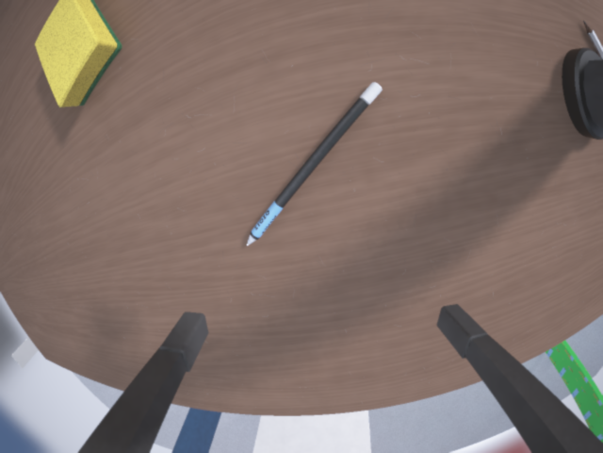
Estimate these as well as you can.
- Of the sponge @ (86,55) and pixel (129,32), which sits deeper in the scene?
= pixel (129,32)
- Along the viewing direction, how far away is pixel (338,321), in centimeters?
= 22.0
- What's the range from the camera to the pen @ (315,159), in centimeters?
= 15.9
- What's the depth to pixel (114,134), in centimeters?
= 16.8
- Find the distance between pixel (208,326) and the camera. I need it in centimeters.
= 24.0
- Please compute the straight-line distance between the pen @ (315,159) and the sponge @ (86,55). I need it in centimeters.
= 20.3
